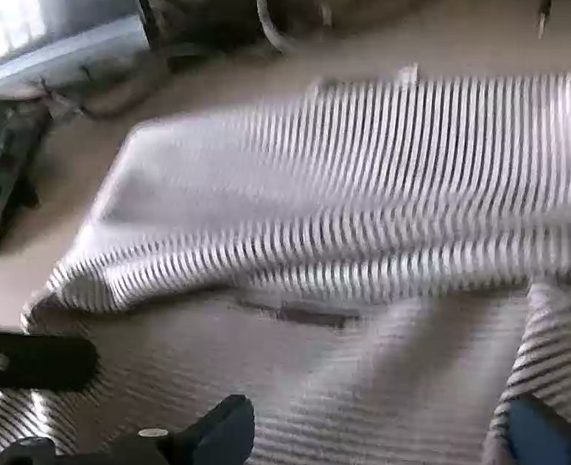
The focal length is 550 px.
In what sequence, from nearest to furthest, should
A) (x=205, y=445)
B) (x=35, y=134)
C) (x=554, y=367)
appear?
1. (x=205, y=445)
2. (x=554, y=367)
3. (x=35, y=134)

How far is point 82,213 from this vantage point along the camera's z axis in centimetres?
33.1

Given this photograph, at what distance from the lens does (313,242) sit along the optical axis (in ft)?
0.658

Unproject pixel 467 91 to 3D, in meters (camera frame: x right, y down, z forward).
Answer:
(0.076, -0.061, 0.221)

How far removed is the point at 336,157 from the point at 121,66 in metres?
0.327

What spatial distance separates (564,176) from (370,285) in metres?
0.081

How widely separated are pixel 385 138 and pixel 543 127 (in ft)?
0.214

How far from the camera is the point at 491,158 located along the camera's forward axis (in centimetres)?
20.1

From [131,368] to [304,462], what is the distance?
8.1cm

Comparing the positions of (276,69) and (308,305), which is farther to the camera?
(276,69)

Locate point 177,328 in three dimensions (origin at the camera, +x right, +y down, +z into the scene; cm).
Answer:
(-4.5, 3.8, 22.0)

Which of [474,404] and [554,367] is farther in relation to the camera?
[474,404]

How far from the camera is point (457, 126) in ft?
0.704

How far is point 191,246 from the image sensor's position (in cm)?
22.0

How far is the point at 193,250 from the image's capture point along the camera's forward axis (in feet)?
0.718

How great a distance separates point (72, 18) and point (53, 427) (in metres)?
0.248

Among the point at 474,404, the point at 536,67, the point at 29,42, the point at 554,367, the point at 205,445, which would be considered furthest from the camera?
the point at 29,42

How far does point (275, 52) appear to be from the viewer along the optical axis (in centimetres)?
39.3

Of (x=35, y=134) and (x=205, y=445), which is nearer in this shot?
(x=205, y=445)

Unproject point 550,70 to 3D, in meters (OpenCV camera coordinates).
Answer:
(0.148, -0.097, 0.282)

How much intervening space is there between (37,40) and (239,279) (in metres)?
0.251

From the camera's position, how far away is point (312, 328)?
202 mm

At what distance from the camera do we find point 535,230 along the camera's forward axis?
0.545ft
